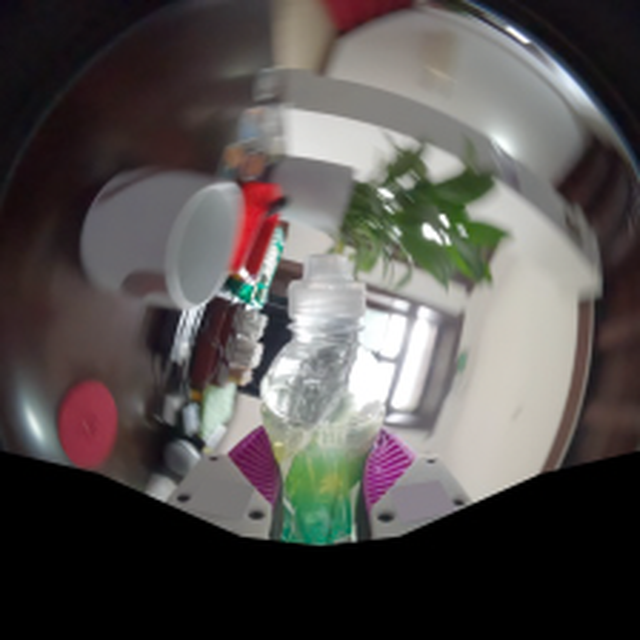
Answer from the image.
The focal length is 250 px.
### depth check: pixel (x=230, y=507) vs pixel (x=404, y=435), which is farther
pixel (x=404, y=435)

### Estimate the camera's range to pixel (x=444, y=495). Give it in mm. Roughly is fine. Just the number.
63

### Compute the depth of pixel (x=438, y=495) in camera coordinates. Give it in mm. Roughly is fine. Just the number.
63

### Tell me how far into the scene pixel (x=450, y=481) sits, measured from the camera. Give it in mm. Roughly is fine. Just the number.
70

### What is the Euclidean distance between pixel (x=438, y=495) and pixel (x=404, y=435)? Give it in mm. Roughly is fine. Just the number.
3676

